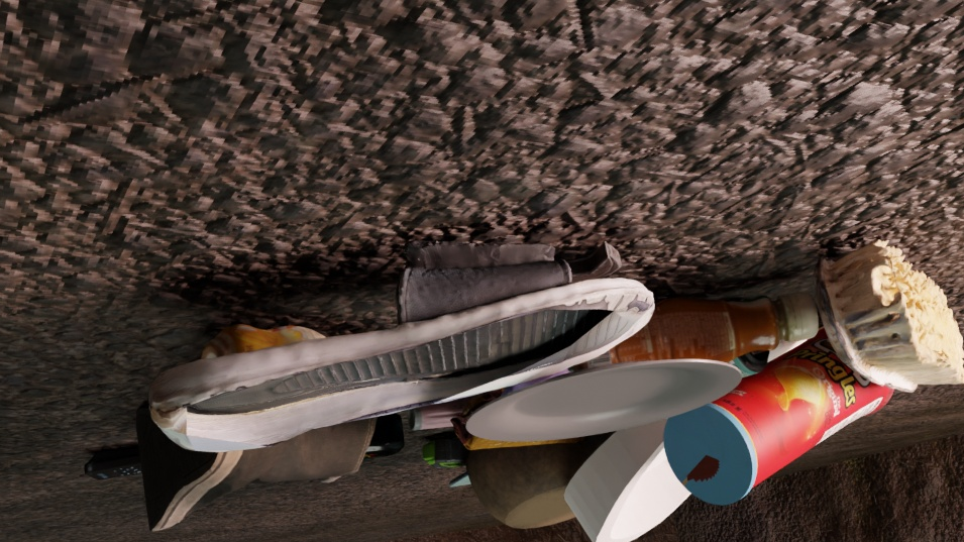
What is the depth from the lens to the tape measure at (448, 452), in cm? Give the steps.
Edge pixels: (422, 450), (468, 450)
True span across the view ≈ 5.2 cm
Apparent span = 468 - 422 = 46 px
Focal length ≈ 930 px
Depth = focal length · true span / apparent span = 930 · 5.2 / 46 = 105.1 cm
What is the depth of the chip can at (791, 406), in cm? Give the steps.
Edge pixels: (677, 477), (846, 366)
True span across the view ≈ 16.4 cm
Apparent span = √((846 - 677)² + (477 - 366)²) = 202 px
Depth = focal length · true span / apparent span = 930 · 16.4 / 202 = 75.5 cm
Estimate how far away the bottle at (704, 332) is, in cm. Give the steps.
Edge pixels: (619, 343), (815, 334)
True span across the view ≈ 13.4 cm
Apparent span = √((815 - 619)² + (343 - 334)²) = 196 px
Depth = focal length · true span / apparent span = 930 · 13.4 / 196 = 63.6 cm
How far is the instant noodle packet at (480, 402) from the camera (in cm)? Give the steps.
Edge pixels: (463, 447), (578, 438)
True span across the view ≈ 10.2 cm
Apparent span = √((578 - 463)² + (447 - 438)²) = 115 px
Depth = focal length · true span / apparent span = 930 · 10.2 / 115 = 82.5 cm
